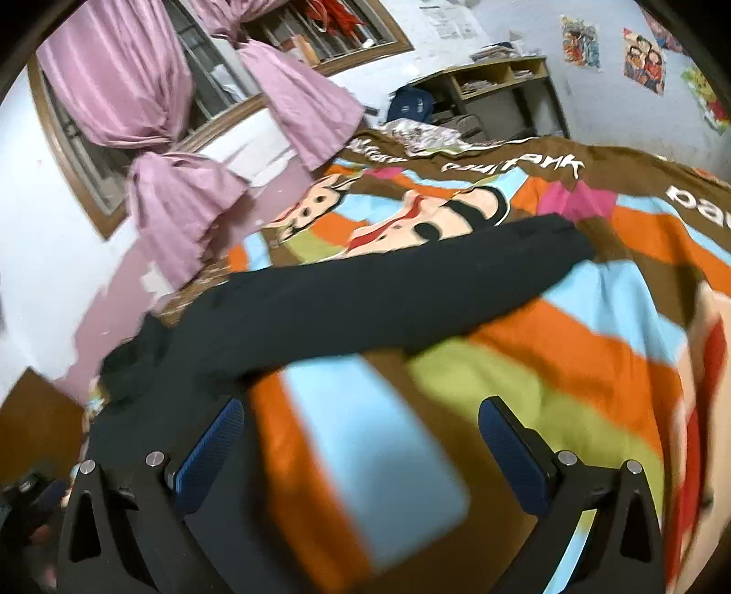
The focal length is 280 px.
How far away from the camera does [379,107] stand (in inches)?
41.39

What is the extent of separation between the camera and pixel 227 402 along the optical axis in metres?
0.097

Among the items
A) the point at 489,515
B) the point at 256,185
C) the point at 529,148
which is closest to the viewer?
the point at 489,515

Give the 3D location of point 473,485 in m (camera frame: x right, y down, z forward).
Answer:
(0.063, 0.094, 0.128)

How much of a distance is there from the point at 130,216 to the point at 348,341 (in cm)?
117.2

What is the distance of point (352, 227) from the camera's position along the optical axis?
635mm

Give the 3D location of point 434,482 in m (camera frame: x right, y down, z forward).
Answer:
(0.040, 0.092, 0.134)

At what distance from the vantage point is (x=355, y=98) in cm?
95.9

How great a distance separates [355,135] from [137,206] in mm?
915

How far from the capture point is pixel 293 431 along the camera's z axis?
18.3cm

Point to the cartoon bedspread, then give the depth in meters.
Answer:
(571, 347), 0.193 meters

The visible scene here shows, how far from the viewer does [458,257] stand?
292mm

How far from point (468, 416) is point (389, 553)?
0.122 metres

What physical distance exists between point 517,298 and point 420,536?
0.231 m

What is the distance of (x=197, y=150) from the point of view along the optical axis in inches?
32.78

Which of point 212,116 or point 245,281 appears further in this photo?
point 212,116

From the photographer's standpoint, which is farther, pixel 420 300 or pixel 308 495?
pixel 420 300

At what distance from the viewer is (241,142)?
2.961 ft
